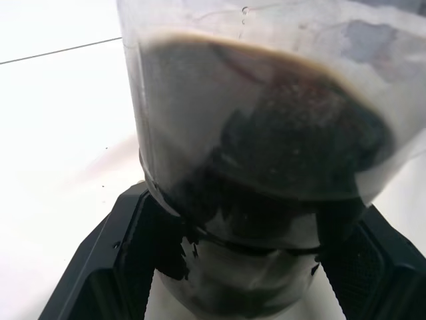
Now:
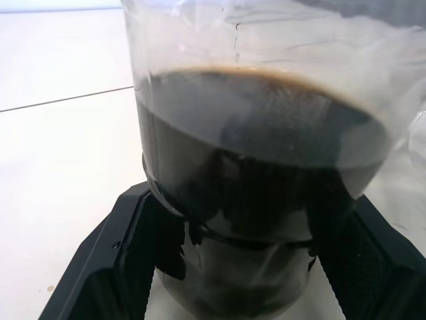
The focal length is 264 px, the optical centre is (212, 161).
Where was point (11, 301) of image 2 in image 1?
out of view
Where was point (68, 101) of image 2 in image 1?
out of view
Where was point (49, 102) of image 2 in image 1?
out of view
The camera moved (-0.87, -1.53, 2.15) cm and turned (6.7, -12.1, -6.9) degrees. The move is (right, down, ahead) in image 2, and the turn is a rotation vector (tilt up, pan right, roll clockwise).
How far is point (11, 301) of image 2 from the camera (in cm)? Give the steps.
Match in image 1: out of view, so can't triangulate
Estimated depth ≈ 9.8 cm
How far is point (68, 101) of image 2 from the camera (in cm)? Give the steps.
Match in image 1: out of view, so can't triangulate
Estimated depth ≈ 21.6 cm
